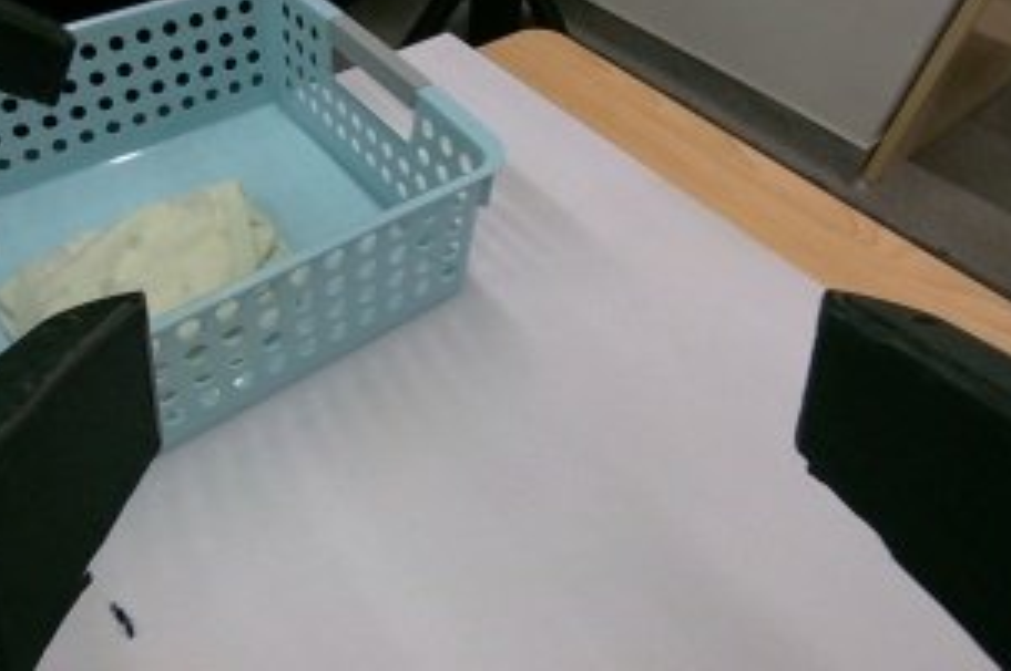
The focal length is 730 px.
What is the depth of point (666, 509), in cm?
28.2
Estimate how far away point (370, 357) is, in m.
0.33
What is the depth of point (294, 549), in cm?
26.9
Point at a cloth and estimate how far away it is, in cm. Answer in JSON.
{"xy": [151, 247], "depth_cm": 34.3}
